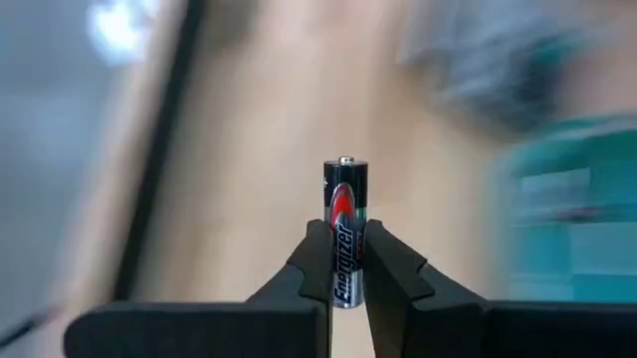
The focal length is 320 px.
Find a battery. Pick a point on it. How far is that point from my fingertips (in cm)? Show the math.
Where the fingertips would meet: pixel (351, 238), depth ≈ 11.0 cm
Battery: pixel (343, 170), depth ≈ 9.6 cm
Ahead = object depth - fingertip depth = 9.6 - 11.0 = -1.4 cm
Right of the fingertips ≈ -0.3 cm
Down from the fingertips ≈ -2.2 cm
Straight-line distance = √(ahead² + right² + down²) = √((-1.4)² + (-0.3)² + (-2.2)²) = 2.6 cm
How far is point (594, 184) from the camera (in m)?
0.241
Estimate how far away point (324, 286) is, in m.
0.064
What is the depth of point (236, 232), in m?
0.202
